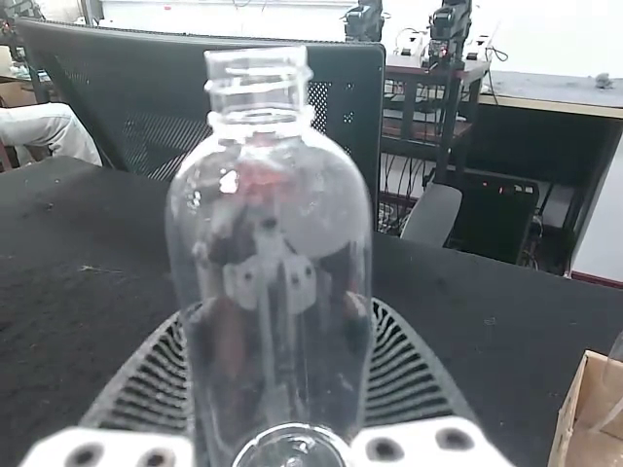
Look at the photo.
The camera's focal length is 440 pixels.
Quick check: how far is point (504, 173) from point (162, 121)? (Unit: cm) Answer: 117.4 cm
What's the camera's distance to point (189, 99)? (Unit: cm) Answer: 54.3 cm
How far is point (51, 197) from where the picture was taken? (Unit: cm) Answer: 58.8 cm
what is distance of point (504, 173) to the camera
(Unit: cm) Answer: 142.4 cm
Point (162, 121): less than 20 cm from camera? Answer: nope
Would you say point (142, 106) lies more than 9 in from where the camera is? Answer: yep
